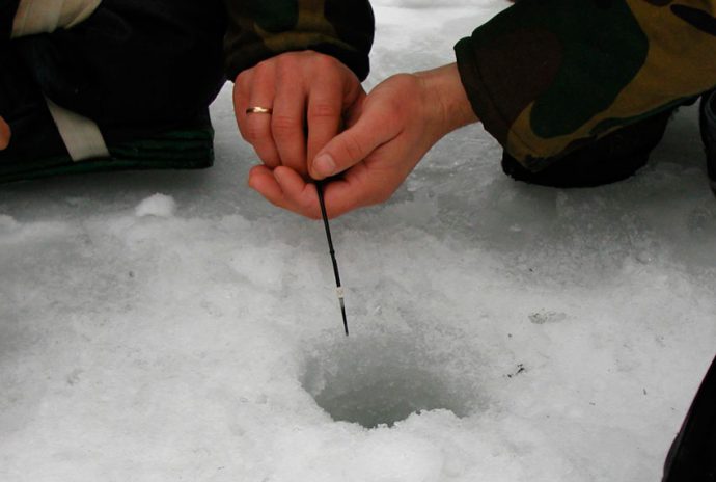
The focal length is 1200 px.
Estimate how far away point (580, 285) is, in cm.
100.9
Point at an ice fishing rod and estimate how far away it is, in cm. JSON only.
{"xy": [332, 253], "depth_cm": 95.7}
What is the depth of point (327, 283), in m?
1.012
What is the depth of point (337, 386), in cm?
93.2
